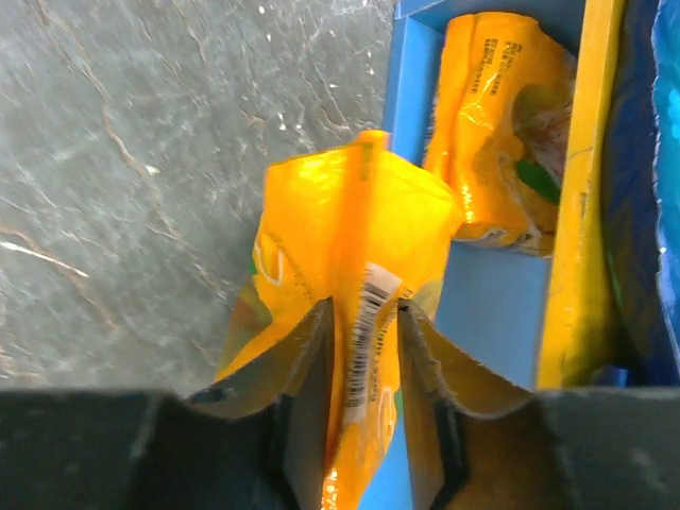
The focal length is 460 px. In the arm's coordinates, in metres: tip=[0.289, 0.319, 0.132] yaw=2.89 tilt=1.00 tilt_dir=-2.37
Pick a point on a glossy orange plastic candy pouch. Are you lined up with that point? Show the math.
Glossy orange plastic candy pouch: at (349, 228)
Where the gripper would land if lowered vertically: (365, 308)
Offset right in the picture ~ -0.003 m
Offset up in the picture ~ 0.026 m
Picture right, in the arm's axes = (cos(yaw), sin(yaw)) = (cos(2.89), sin(2.89)) = (-0.969, 0.249)
Picture up, in the arm's axes = (-sin(yaw), cos(yaw)) = (-0.249, -0.969)
Move = offset right * picture right + offset up * picture up = -0.003 * (-0.969, 0.249) + 0.026 * (-0.249, -0.969) = (-0.004, -0.026) m
Target = tip + move = (0.289, 0.319) + (-0.004, -0.026) = (0.285, 0.293) m
Length of the move = sqrt((-0.004)**2 + (-0.026)**2) = 0.026 m
Lined up (within 0.02 m)? 0.026 >= 0.02, so no
